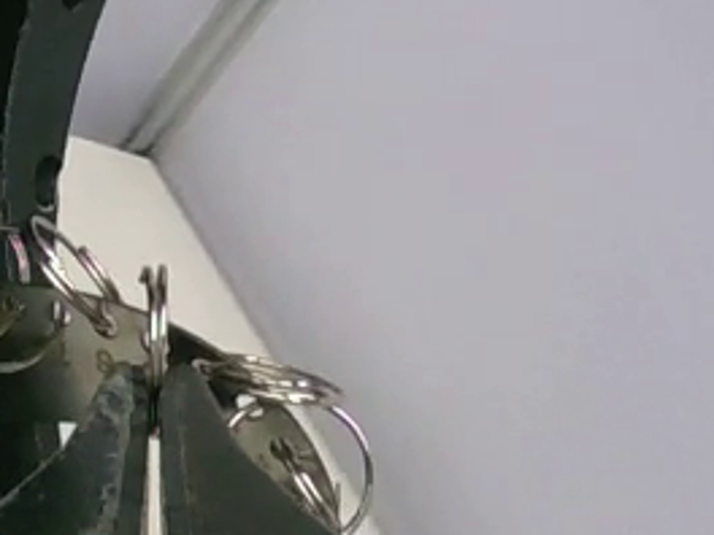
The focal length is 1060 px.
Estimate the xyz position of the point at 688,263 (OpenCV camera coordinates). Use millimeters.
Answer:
(196, -3, 678)

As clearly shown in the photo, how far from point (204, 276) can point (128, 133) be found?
209 millimetres

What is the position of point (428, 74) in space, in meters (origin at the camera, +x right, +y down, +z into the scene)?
(0.051, -0.145, 0.811)

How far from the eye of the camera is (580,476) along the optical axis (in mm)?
692

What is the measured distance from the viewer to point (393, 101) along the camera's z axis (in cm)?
82.4

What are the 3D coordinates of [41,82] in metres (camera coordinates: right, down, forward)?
(-0.050, -0.030, 0.162)

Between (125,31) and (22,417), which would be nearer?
(22,417)

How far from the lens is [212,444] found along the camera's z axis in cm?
10.9

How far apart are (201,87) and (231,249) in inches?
6.33

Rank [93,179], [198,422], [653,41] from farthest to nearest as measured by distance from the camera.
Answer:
[93,179]
[653,41]
[198,422]

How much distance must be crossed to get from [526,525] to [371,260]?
0.731ft

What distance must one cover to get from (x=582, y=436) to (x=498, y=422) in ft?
0.189

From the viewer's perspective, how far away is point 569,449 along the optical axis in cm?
69.8

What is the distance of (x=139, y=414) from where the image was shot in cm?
11.9

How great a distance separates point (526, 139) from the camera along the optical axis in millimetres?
755

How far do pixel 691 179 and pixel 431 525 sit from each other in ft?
0.925

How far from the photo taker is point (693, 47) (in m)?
0.698

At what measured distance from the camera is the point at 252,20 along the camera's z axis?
0.924m

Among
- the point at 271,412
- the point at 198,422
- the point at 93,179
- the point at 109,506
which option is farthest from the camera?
the point at 93,179

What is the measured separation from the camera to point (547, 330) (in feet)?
2.368

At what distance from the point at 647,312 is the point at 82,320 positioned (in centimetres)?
56.9

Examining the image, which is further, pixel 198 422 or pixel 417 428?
pixel 417 428

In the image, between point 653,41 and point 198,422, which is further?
point 653,41
